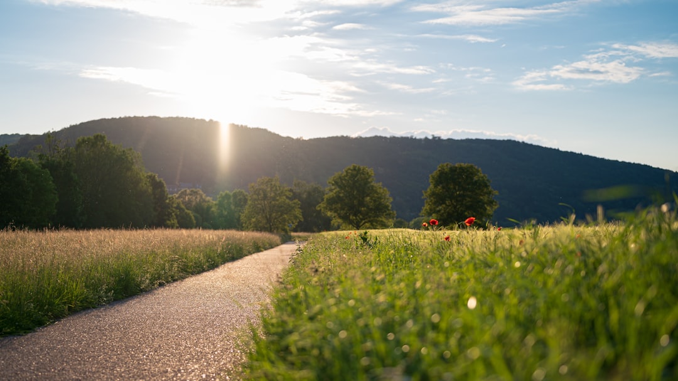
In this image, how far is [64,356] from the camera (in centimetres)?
541

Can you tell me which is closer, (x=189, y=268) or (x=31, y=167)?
(x=189, y=268)

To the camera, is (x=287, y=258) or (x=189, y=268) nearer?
(x=189, y=268)

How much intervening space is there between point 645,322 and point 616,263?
933mm

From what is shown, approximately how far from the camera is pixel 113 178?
48781 millimetres

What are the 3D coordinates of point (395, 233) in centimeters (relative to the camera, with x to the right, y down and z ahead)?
(122, 93, 1005)

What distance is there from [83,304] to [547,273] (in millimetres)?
7801

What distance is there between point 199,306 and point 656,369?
778 cm

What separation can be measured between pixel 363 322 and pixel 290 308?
1752 mm

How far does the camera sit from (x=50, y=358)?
5309 mm

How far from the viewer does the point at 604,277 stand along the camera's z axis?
3.03m

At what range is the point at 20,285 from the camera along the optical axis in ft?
23.9

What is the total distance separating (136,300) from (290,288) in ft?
15.0

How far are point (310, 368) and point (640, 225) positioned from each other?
2895mm

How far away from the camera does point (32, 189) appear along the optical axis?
38531 mm

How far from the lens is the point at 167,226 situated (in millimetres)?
58500

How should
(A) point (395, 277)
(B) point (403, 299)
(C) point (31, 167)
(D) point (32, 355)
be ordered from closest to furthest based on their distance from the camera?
1. (B) point (403, 299)
2. (A) point (395, 277)
3. (D) point (32, 355)
4. (C) point (31, 167)

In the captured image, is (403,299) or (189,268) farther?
(189,268)

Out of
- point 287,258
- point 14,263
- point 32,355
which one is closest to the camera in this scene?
point 32,355

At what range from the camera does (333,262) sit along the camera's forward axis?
6223 millimetres

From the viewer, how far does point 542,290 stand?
2850 millimetres

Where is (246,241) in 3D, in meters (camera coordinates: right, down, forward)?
(-4.92, 2.70, 24.61)

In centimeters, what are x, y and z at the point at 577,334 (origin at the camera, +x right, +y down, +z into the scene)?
(130, 79, 254)
